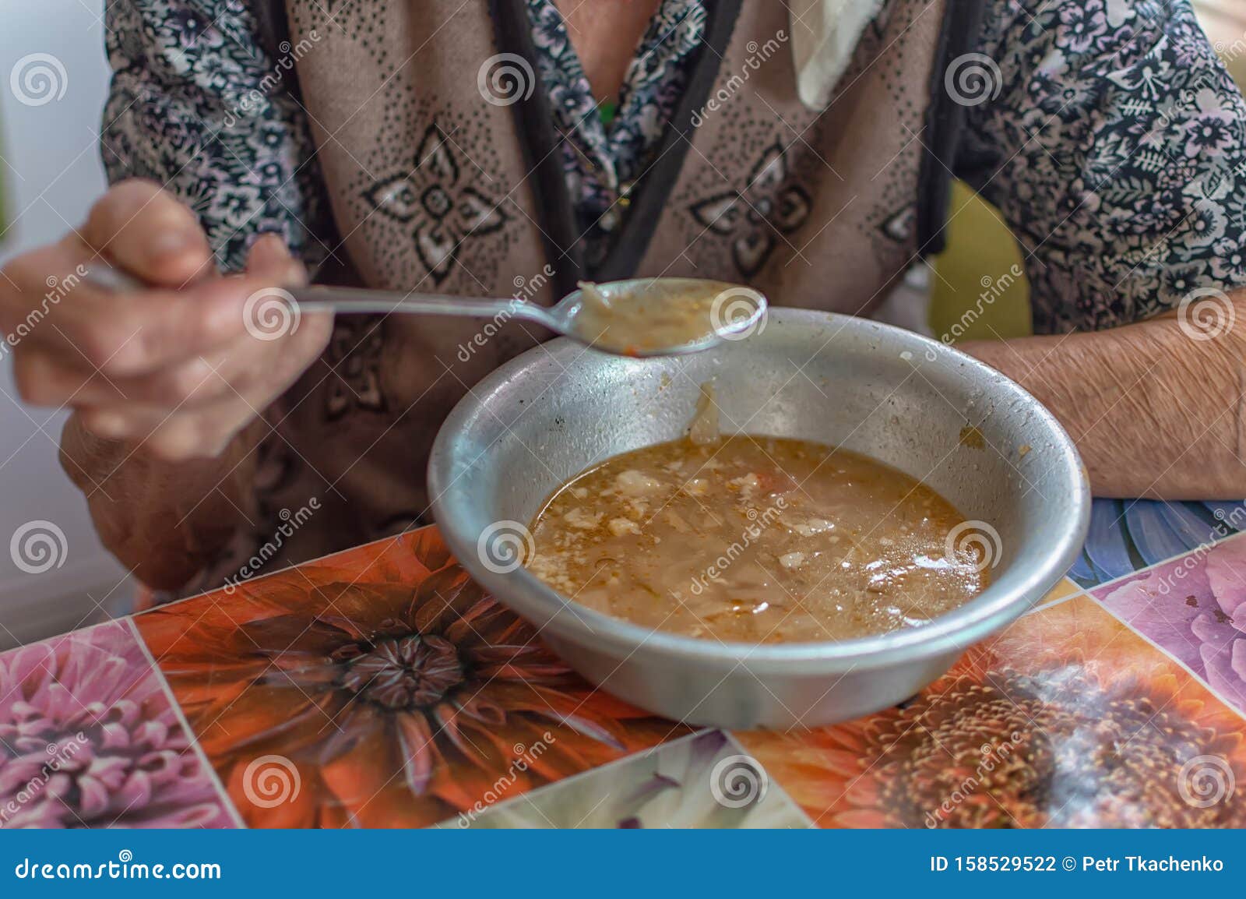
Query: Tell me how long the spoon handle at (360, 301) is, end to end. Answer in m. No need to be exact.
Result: 0.13 meters
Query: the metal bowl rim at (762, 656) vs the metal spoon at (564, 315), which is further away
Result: The metal spoon
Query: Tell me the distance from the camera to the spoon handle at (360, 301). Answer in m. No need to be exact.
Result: 0.44 meters
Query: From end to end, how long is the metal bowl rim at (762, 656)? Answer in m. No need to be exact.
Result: 0.16 meters
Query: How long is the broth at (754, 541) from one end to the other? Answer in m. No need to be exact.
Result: 0.13 meters
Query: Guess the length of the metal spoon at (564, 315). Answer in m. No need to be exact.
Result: 0.22 meters
